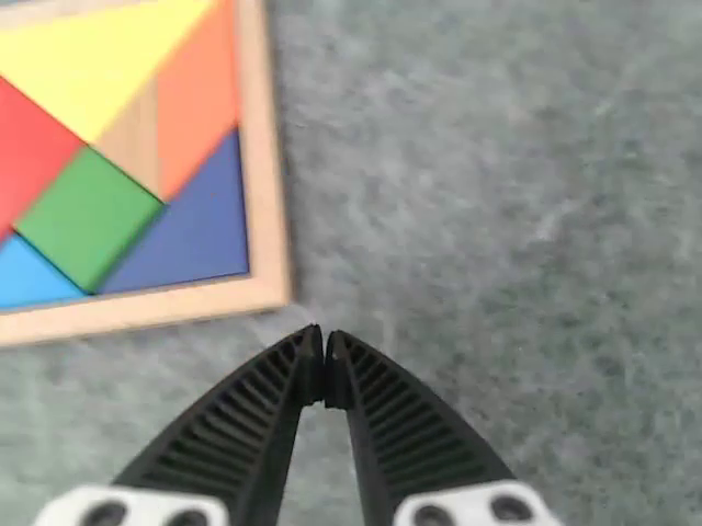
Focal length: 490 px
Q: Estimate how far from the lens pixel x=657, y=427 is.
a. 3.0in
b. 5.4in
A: b. 5.4in
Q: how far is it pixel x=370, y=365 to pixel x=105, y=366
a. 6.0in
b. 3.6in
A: b. 3.6in
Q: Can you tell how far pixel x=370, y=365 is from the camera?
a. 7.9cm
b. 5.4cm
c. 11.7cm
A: c. 11.7cm
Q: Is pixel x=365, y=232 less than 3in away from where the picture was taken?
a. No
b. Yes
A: a. No
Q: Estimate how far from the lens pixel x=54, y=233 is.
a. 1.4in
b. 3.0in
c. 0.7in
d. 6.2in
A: d. 6.2in
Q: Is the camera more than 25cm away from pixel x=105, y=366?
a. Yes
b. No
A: b. No
